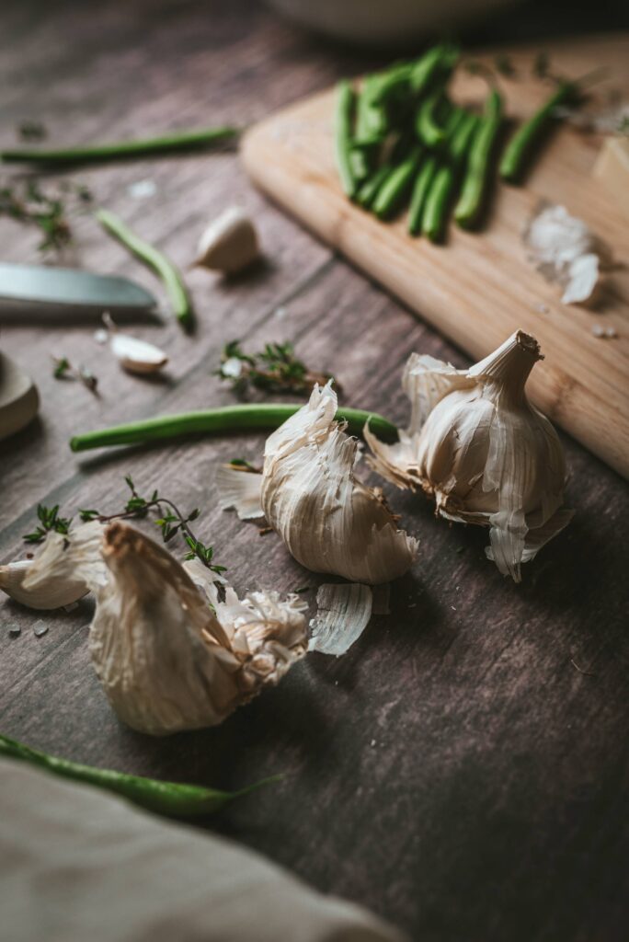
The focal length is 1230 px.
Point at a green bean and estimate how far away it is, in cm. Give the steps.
Location: (220, 425)
Edges: (70, 442), (386, 419)
Size in pixels = sqrt((386 - 70)^2 + (442 - 419)^2) = 317 px
Real size ≈ 11.5 cm
Distance = focal length * real size / size in pixels = 1230 * 11.5 / 317 = 44.6 cm
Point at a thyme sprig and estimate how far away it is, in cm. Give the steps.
Location: (136, 511)
Edges: (37, 511), (211, 546)
Size in pixels = sqrt((211 - 37)^2 + (546 - 511)^2) = 177 px
Real size ≈ 6.0 cm
Distance = focal length * real size / size in pixels = 1230 * 6.0 / 177 = 41.7 cm
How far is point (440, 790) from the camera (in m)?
0.352
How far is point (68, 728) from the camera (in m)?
0.372
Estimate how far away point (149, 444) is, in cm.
45.2
